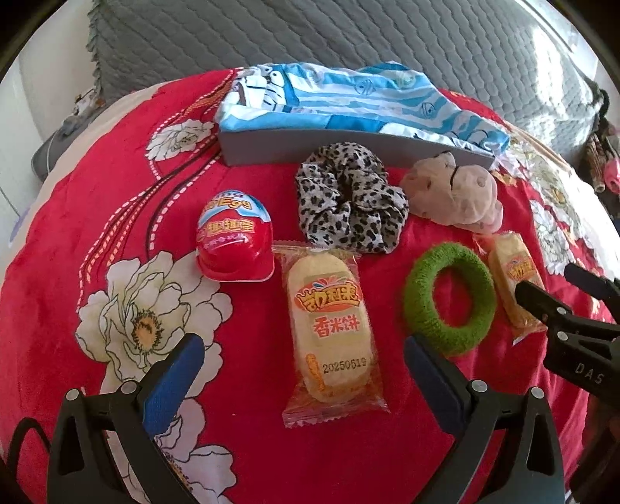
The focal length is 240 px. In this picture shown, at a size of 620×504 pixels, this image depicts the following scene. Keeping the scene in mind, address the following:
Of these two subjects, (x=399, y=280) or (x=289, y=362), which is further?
(x=399, y=280)

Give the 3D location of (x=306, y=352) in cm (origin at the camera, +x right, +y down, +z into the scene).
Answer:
(0.0, 4.3, 11.3)

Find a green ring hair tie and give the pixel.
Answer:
(419, 302)

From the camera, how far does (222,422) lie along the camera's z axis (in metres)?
0.104

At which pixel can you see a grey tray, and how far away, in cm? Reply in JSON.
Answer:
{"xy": [274, 147], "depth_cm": 20.1}

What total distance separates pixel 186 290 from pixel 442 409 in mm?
159

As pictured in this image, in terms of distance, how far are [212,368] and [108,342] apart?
84 millimetres

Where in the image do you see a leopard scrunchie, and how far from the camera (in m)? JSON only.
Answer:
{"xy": [349, 202], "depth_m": 0.162}

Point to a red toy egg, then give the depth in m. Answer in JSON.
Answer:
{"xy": [235, 240], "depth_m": 0.130}

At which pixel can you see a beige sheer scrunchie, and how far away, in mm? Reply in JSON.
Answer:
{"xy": [453, 194], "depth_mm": 152}

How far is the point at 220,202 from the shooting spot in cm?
13.8

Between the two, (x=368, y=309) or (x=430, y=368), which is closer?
(x=430, y=368)

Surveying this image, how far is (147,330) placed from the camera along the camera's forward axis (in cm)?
12.9

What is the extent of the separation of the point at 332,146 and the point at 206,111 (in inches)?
8.70

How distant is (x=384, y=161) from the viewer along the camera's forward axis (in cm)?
20.5

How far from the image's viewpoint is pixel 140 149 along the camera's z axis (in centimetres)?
21.9

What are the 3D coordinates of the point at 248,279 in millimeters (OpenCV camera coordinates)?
(-35, 9, 141)

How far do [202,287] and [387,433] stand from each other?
0.146 m

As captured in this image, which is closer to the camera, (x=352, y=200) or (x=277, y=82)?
(x=352, y=200)

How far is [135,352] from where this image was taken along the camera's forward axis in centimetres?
12.1

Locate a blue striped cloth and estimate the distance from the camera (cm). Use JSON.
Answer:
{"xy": [349, 93], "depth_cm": 31.2}

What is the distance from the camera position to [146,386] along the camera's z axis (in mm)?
64

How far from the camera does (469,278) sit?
142 millimetres
